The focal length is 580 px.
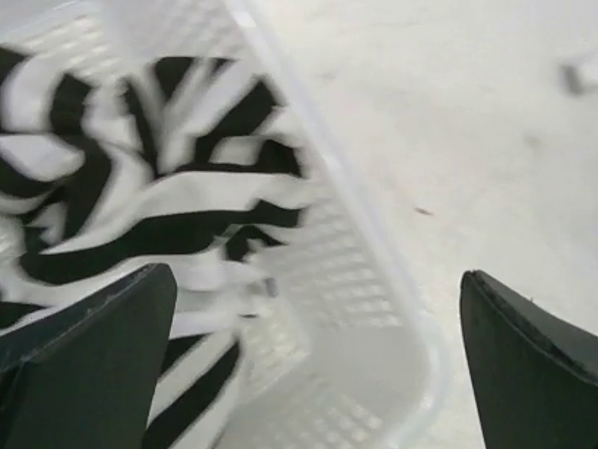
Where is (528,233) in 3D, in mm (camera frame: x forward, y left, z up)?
(476, -195, -7)

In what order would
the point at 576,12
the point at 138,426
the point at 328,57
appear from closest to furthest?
the point at 138,426, the point at 328,57, the point at 576,12

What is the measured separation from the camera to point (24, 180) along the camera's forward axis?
11.64 inches

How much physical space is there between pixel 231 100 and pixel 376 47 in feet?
0.629

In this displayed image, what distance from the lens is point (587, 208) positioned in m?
0.501

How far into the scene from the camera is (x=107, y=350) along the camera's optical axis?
0.364ft

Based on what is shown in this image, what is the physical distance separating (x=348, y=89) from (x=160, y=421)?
0.863 feet

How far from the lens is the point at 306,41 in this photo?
417 millimetres

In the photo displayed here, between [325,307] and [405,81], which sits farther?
[405,81]

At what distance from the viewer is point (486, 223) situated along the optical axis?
461mm

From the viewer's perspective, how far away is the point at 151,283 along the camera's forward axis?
0.445ft

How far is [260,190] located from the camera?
287mm

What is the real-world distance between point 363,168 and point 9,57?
0.777 feet

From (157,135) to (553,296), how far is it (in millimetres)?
362

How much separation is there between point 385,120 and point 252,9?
6.75 inches

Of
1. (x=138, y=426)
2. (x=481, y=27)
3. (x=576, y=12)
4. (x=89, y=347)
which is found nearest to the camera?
(x=89, y=347)

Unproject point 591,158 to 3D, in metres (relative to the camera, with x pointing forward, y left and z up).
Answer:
(0.507, -0.267, 0.060)

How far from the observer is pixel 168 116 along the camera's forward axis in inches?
11.48

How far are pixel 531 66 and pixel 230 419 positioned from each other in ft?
1.248

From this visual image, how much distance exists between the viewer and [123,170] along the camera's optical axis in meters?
0.261

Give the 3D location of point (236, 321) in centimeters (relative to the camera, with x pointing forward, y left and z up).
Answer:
(30.5, 3.3, -5.0)

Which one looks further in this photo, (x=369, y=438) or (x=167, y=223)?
(x=369, y=438)

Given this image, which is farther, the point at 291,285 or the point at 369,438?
the point at 291,285
